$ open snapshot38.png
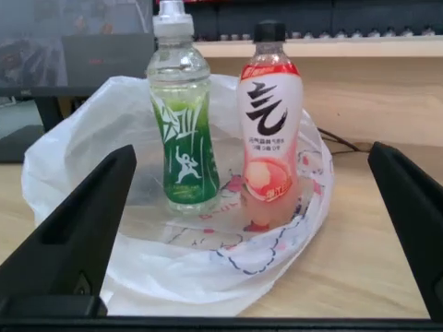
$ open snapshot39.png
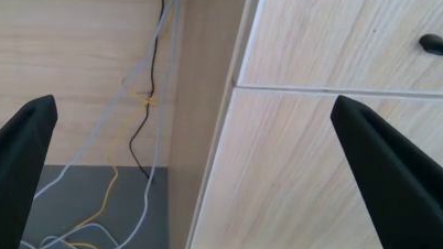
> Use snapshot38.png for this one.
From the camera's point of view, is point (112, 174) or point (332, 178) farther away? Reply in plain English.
Point (332, 178) is more distant.
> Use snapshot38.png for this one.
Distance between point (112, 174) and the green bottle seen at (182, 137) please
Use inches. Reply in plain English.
I get 9.2 inches.
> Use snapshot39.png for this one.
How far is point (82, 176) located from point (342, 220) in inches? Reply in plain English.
~34.7 inches
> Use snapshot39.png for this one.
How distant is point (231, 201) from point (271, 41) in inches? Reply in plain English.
About 10.2 inches, straight-line.
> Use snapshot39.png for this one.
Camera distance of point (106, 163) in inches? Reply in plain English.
Somewhere near 48.3 inches.
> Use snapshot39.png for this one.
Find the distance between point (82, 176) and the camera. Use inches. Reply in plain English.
Roughly 46.8 inches.
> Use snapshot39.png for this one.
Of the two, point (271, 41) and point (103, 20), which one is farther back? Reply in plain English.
It's point (103, 20).
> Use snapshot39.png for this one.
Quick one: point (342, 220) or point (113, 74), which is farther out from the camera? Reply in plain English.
It would be point (113, 74).
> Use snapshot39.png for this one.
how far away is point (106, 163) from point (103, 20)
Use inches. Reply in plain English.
Close to 21.5 inches.
